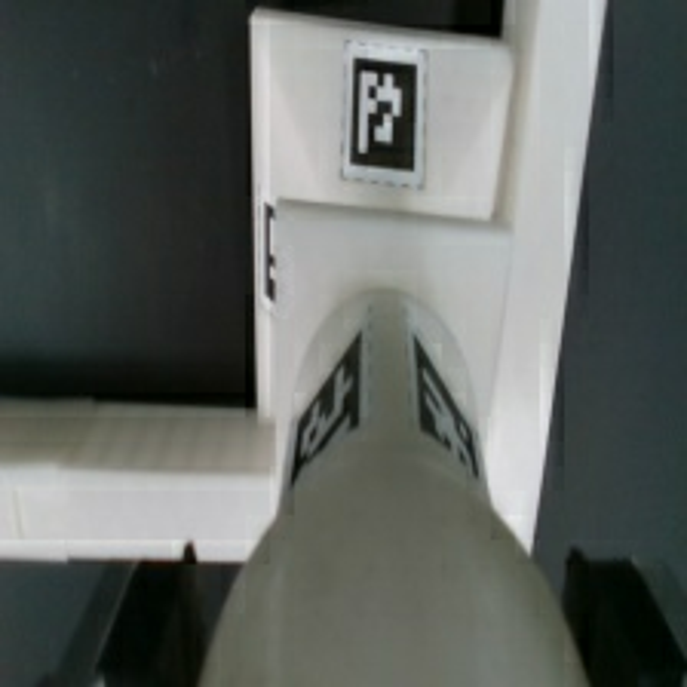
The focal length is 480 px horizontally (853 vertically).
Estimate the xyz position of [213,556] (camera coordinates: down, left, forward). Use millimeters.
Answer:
(45, 49, 177)

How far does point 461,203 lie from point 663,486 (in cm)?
13.2

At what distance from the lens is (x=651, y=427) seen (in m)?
0.21

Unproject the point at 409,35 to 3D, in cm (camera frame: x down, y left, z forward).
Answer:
(-5.7, -2.0, 16.2)

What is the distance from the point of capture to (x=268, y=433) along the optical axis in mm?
189

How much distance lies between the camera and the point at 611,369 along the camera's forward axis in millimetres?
204

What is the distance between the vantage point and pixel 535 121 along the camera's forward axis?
14.9 centimetres

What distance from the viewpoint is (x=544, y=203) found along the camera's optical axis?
0.15 meters

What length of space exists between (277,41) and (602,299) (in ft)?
0.46

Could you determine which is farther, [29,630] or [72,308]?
[29,630]

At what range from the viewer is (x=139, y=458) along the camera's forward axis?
174 mm

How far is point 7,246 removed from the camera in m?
0.18

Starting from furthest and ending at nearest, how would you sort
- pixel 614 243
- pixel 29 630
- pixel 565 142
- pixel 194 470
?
pixel 29 630
pixel 614 243
pixel 194 470
pixel 565 142

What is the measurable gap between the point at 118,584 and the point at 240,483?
0.09m

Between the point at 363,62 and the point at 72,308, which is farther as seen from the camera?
the point at 72,308

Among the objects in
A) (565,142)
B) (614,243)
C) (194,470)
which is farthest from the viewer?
(614,243)

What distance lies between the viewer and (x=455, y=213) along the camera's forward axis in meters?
0.16

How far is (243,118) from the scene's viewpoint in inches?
6.85

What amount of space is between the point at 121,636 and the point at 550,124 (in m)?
0.14

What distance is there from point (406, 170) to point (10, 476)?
0.479 feet

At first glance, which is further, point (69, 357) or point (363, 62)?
point (69, 357)

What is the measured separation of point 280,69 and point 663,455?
188 mm

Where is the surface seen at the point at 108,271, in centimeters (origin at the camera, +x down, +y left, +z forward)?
(-1.4, 9.1, 18.4)
